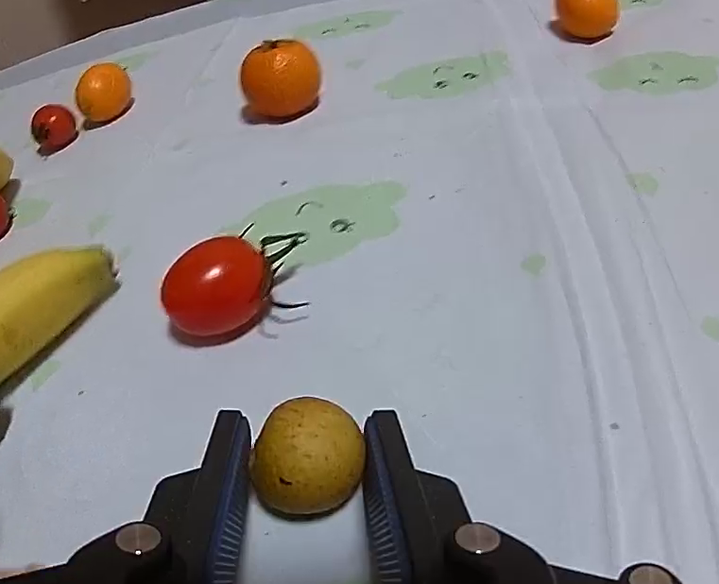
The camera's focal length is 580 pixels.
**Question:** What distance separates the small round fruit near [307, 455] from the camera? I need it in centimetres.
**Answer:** About 11.3 cm.

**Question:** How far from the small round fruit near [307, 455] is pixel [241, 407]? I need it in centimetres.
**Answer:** About 4.2 cm.

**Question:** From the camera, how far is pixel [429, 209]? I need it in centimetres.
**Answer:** About 19.7 cm.

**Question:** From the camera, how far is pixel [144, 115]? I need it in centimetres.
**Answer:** About 31.1 cm.

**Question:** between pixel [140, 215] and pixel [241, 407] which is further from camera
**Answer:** Pixel [140, 215].

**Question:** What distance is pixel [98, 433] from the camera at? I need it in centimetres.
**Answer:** About 14.9 cm.

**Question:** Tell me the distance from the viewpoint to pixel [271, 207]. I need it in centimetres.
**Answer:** About 21.5 cm.

